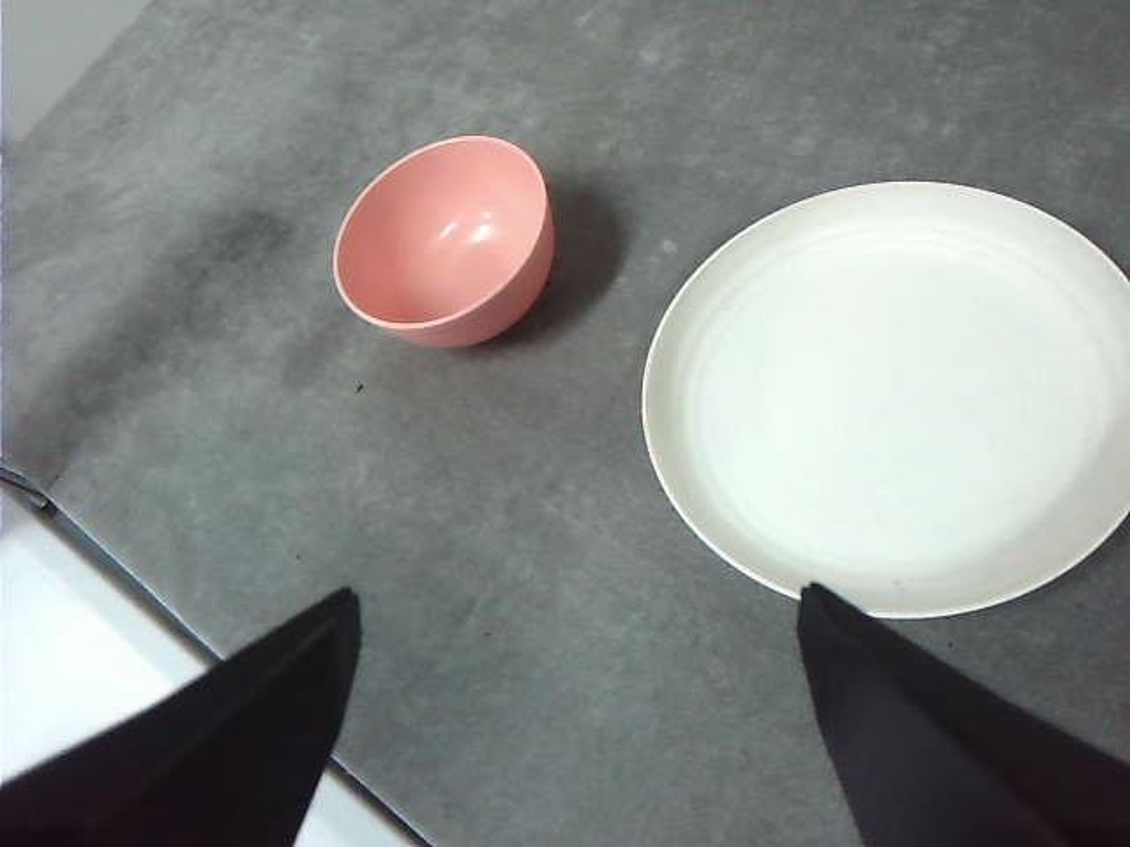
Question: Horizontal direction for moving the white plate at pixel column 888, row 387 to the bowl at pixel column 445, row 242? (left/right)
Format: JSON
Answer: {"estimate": "left"}

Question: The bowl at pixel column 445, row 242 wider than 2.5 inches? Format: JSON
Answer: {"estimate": true}

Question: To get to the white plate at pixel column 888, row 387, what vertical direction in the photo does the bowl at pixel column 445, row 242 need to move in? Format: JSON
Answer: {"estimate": "down"}

